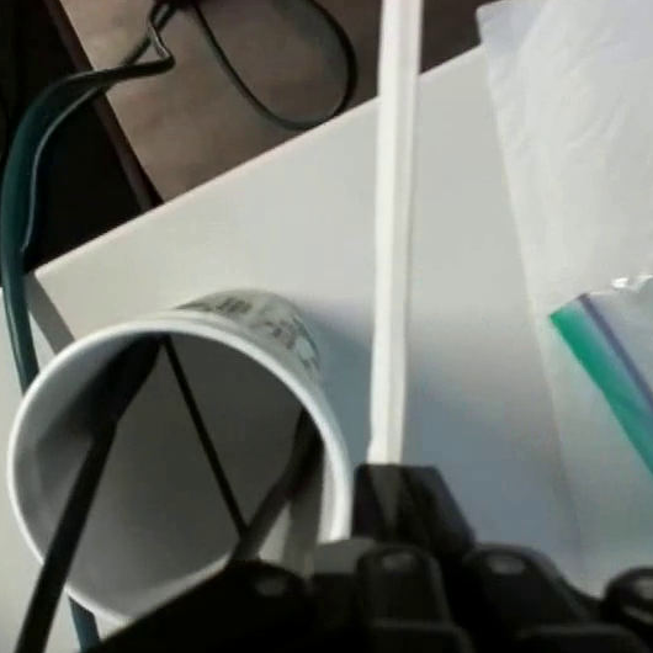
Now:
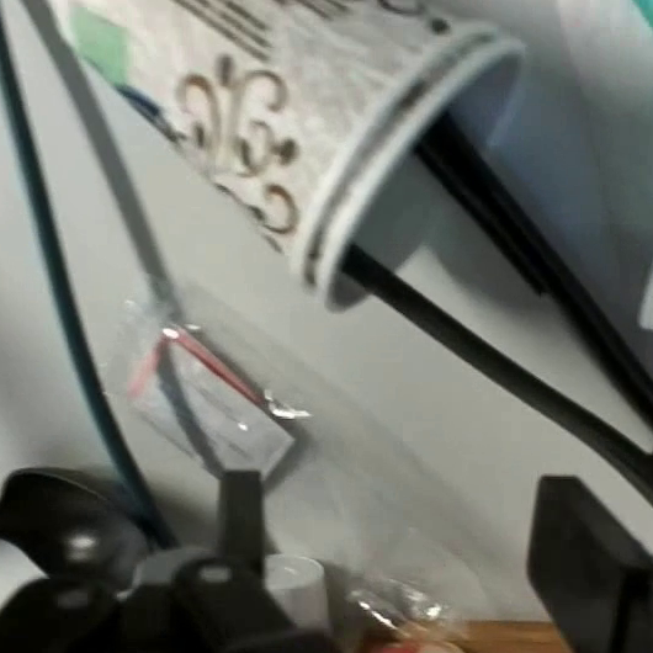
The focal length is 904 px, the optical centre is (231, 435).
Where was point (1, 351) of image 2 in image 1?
out of view
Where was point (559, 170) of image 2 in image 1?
[537, 528]
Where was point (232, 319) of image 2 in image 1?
hidden
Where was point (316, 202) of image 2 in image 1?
hidden
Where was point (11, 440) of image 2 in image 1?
out of view
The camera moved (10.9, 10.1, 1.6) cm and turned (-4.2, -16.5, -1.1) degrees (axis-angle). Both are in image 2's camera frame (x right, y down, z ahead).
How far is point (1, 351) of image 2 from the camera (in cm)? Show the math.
Match in image 1: out of view, so can't triangulate
Depth by eye ≈ 42.0 cm
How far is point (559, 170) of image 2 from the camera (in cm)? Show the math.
Match in image 1: (537, 528)
Lens distortion: small
With the camera's turn undone = (537, 528) rotated by (4.2, 16.5, 1.1) degrees = (864, 480)
Parallax in y = 480 − 170 = 310 px
Pixels from centre = 480 − 435 = 45 px
Depth = (focal length × move down − pixels from centre × move ahead) / parallax = (904 × 10.1 − 45 × 1.6) / 310 = (9130.4 − 72) / 310 = 9058.4 / 310 = 29.2 cm
